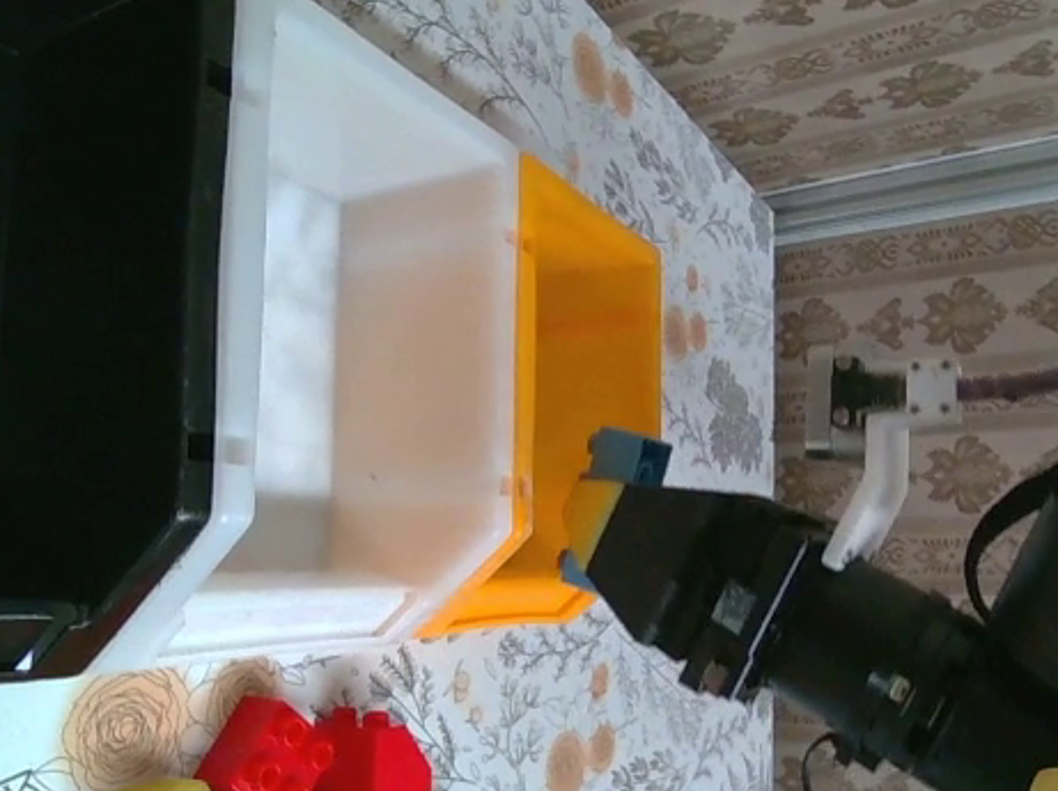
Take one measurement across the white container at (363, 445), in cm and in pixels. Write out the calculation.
Actual size ≈ 18.1 cm
Edges: (292, 650), (411, 75)
Apparent size = √((411 - 292)² + (650 - 75)²) = 587 px
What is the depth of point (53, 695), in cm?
24.9
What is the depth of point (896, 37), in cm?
59.8
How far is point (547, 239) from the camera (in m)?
0.36
